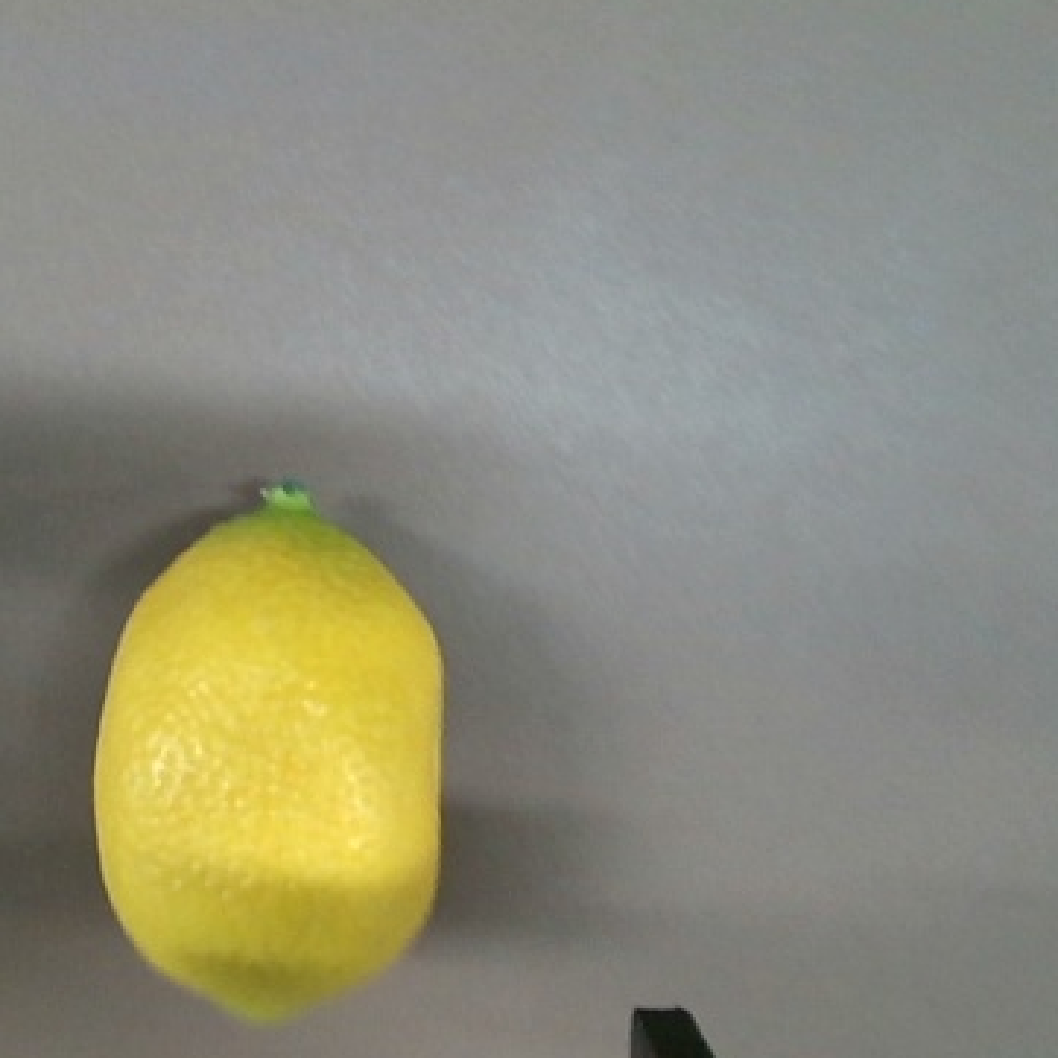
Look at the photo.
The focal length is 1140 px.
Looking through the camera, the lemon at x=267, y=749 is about 16.8 centimeters away.
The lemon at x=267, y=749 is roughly 5.5 centimeters across.
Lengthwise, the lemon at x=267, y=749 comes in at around 9.8 centimeters.
